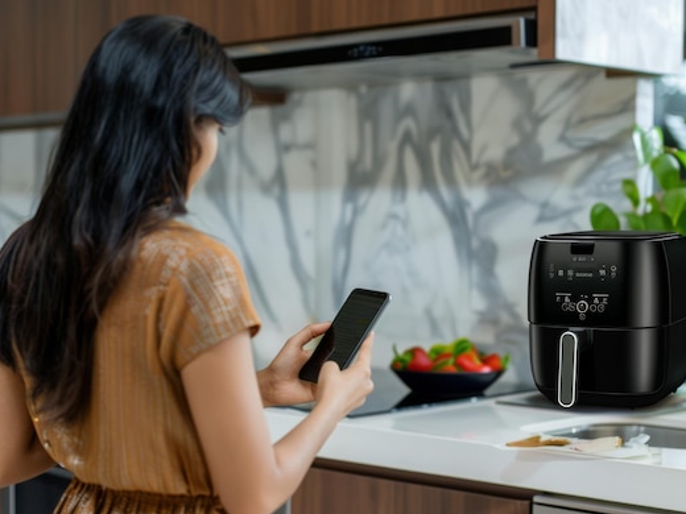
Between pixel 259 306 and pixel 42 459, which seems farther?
pixel 259 306

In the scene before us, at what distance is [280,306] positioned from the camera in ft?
9.83

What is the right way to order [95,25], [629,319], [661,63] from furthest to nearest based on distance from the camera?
[95,25] → [661,63] → [629,319]

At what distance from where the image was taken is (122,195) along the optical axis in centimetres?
121

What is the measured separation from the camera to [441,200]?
2681 millimetres

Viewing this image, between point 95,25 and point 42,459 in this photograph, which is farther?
point 95,25

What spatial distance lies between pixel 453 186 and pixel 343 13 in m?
0.54

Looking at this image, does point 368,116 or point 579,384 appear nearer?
point 579,384

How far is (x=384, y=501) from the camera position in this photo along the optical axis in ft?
6.22

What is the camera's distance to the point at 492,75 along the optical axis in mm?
2573

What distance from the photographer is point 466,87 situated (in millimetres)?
2618

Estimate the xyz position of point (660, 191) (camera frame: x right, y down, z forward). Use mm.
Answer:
(640, -132, 2433)

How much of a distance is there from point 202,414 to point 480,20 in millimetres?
1150

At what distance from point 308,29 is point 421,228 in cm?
58

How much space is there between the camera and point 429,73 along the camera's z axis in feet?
8.27

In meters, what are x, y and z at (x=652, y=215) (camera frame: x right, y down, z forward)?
(0.56, -0.08, 2.19)

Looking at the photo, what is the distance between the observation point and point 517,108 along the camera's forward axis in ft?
8.33

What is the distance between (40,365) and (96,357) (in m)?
0.07

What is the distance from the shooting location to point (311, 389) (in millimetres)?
1534

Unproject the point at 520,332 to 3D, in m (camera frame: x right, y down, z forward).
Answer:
(0.37, 0.16, 2.53)

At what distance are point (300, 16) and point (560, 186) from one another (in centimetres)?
63

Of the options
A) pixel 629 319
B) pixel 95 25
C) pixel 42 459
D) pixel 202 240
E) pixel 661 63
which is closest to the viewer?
pixel 202 240

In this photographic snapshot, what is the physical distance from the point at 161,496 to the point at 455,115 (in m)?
1.52
